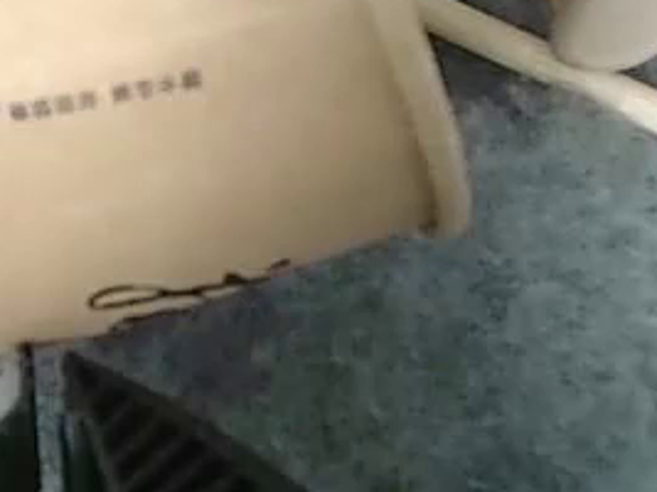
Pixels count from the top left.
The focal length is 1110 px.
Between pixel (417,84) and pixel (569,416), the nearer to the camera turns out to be pixel (417,84).
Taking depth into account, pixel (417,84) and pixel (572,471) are 6.9 centimeters apart.
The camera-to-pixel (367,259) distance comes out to 14.8 centimeters.
